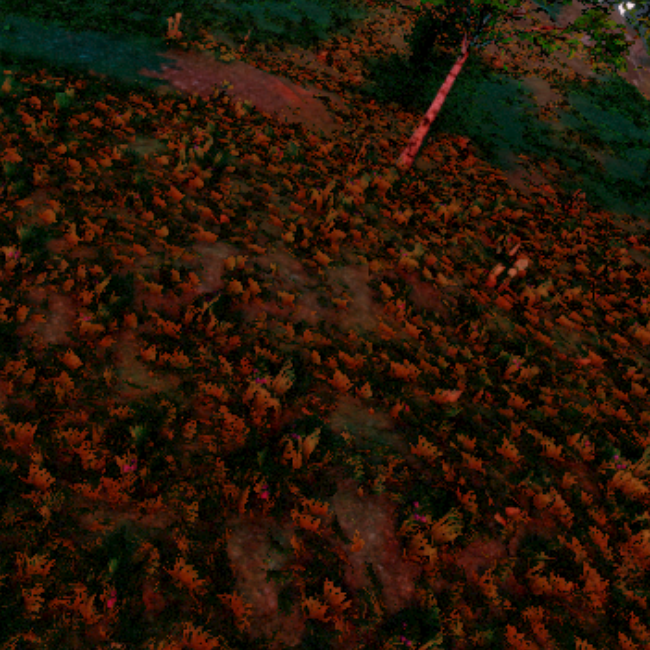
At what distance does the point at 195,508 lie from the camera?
5.83 meters

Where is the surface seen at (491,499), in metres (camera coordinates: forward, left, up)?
(6.67, -1.75, -1.81)

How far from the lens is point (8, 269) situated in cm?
720

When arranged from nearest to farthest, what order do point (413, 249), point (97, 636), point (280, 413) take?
point (97, 636) < point (280, 413) < point (413, 249)

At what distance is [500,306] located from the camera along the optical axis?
33.3 feet

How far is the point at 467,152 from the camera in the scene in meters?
17.6

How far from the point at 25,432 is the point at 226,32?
686 inches

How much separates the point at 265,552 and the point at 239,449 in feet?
3.95

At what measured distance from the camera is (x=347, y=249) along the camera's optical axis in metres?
9.54

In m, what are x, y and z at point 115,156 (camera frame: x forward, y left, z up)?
(9.69, 3.60, 2.90)

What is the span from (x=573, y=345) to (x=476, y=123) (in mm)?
13130

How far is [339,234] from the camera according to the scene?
941 centimetres

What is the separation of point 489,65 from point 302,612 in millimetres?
24940

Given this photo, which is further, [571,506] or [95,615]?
[571,506]

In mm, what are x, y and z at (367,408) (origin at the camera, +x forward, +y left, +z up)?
(7386, -491, -969)

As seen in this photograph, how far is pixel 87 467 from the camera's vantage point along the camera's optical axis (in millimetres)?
5949

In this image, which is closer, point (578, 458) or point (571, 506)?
point (571, 506)

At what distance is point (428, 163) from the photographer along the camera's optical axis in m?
15.9

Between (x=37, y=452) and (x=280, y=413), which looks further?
(x=280, y=413)

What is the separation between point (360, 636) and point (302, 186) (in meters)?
7.48

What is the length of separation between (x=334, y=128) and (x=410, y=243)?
681 cm

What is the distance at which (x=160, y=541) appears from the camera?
5.57m

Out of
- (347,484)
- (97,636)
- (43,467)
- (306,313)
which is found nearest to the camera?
(97,636)
